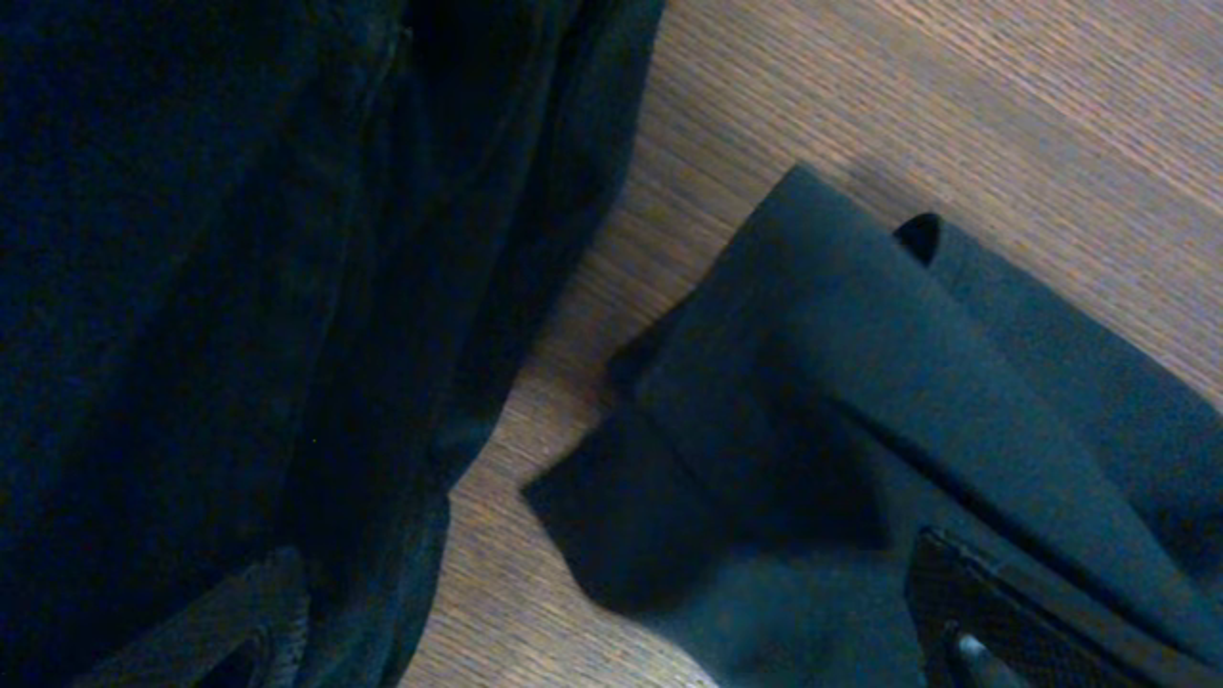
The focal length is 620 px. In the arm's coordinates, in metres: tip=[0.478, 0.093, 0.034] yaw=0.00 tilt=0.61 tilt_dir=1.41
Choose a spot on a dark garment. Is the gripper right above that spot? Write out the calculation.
Dark garment: at (876, 398)
Going straight down, the gripper lands at: (588, 525)
Gap right in the image ≈ 0.062 m
Gap up in the image ≈ 0.028 m
Image right, in the arm's axes = (cos(yaw), sin(yaw)) = (cos(0.00), sin(0.00)) = (1.000, 0.000)
Image up, in the arm's axes = (-sin(yaw), cos(yaw)) = (0.000, 1.000)
Move = gap right * image right + gap up * image up = 0.062 * (1.000, 0.000) + 0.028 * (0.000, 1.000) = (0.062, 0.028) m
Target = tip + move = (0.478, 0.093) + (0.062, 0.028) = (0.540, 0.121) m
Distance to move = sqrt(0.062^2 + 0.028^2) = 0.068 m
Lined up (within 0.02 m)? 0.068 >= 0.02, so no
